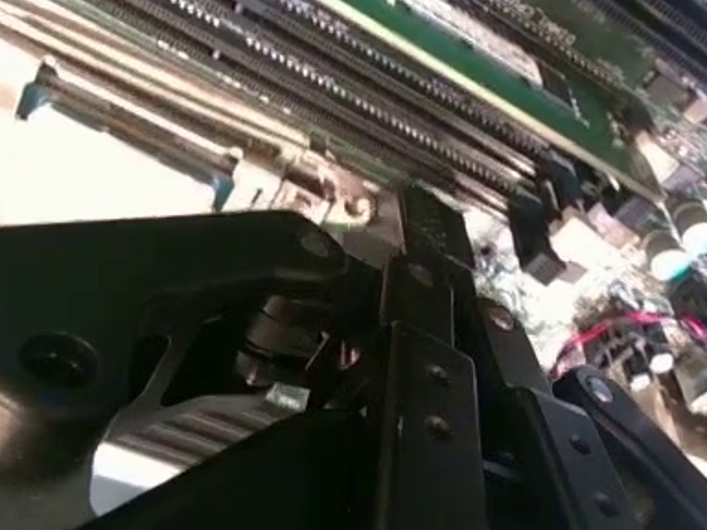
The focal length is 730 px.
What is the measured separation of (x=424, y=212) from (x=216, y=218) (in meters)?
0.05

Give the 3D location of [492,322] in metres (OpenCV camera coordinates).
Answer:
(0.023, 0.009, 0.118)

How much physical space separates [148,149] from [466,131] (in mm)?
63

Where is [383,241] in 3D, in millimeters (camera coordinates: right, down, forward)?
(6, -4, 135)

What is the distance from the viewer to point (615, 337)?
0.17 m

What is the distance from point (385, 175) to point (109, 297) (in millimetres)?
85

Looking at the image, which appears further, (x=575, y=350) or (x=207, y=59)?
(x=575, y=350)

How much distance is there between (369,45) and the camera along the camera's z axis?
0.437 ft

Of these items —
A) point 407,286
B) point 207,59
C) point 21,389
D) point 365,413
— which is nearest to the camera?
point 21,389

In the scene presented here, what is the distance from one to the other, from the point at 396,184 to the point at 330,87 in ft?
0.09

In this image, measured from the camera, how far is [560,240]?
0.457 ft

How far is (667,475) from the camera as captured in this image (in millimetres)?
100

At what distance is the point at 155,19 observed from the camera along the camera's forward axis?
0.433 feet

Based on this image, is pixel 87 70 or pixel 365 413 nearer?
pixel 365 413

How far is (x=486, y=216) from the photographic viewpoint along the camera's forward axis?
0.16 meters

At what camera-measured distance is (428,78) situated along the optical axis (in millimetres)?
139

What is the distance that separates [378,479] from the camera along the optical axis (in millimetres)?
71

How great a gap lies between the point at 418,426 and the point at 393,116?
0.08m

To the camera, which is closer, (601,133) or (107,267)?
(107,267)

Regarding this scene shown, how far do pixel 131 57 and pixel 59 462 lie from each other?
9.0 cm

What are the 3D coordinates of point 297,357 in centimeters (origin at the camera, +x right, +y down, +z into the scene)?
(-0.8, 1.4, 11.2)

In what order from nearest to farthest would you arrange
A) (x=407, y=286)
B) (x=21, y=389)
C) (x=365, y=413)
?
(x=21, y=389), (x=365, y=413), (x=407, y=286)

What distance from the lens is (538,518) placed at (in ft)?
0.26
